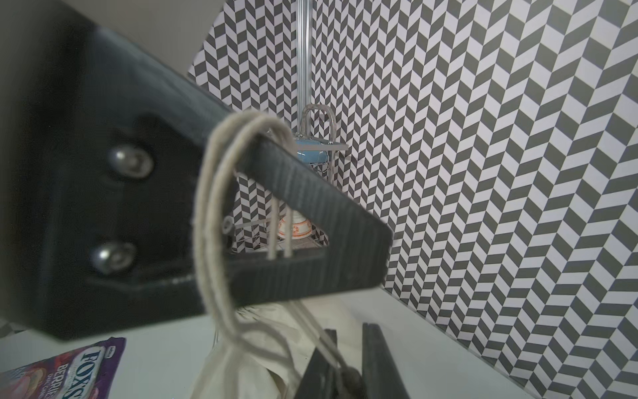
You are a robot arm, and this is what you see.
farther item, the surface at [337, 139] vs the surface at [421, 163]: The surface at [337, 139].
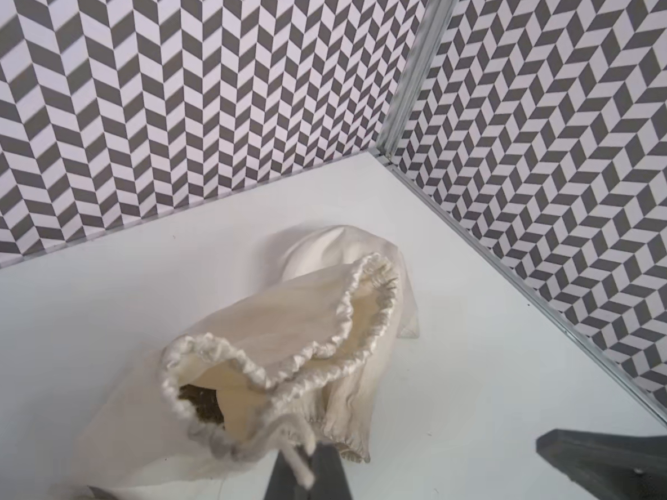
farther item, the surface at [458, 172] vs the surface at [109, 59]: The surface at [458, 172].
